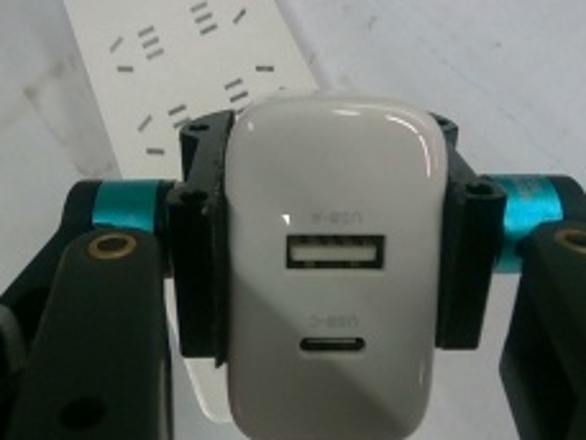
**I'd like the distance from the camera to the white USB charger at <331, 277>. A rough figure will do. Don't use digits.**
ninety-two millimetres

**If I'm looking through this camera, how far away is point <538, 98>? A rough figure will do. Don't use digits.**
two hundred thirty-five millimetres

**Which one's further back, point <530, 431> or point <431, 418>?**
point <431, 418>

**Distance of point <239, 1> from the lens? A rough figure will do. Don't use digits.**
two hundred thirty-one millimetres

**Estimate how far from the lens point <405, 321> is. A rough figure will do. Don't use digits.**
ninety-four millimetres

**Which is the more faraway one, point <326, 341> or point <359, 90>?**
point <359, 90>

